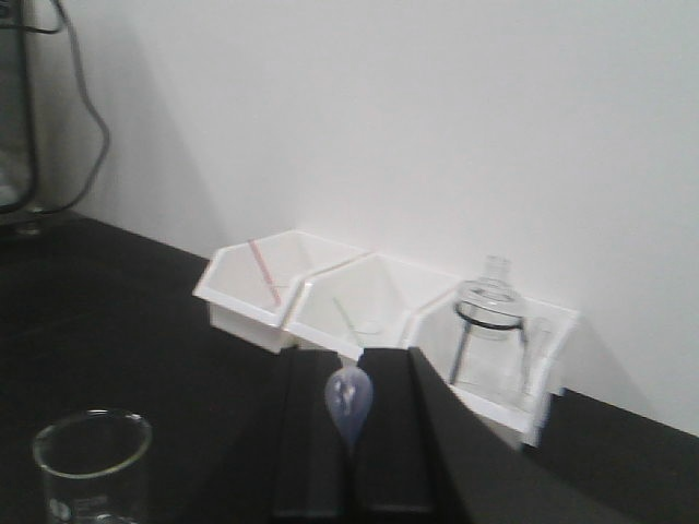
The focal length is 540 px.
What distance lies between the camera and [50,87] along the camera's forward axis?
1.255 m

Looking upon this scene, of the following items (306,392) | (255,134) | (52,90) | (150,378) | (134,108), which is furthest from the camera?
(52,90)

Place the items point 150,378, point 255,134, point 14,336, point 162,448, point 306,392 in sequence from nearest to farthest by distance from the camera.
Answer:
point 306,392 < point 162,448 < point 150,378 < point 14,336 < point 255,134

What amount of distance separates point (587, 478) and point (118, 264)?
849 mm

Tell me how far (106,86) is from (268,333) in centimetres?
73.8

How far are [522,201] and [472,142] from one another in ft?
0.356

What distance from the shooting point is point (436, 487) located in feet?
0.255

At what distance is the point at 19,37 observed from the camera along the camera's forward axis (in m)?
1.006

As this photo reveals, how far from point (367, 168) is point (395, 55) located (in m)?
0.175

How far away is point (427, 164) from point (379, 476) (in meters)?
0.747

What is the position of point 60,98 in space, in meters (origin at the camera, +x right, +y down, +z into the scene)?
(-0.666, -0.339, 1.245)

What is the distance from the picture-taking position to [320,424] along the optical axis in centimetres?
9.3

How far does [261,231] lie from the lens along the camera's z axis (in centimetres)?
101.0

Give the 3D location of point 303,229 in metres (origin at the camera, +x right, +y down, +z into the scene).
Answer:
(-0.084, -0.028, 0.957)

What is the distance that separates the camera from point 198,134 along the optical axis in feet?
3.420

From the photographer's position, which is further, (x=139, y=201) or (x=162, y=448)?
(x=139, y=201)

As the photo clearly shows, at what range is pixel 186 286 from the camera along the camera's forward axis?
952 millimetres

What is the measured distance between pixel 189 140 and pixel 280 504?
3.480ft

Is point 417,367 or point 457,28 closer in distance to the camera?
point 417,367

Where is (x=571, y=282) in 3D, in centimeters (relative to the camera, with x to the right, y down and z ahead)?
(29.8, 4.9, 72.6)

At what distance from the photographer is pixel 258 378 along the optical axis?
2.265 ft

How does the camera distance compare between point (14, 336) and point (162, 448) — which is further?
point (14, 336)

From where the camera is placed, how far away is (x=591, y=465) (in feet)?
1.953
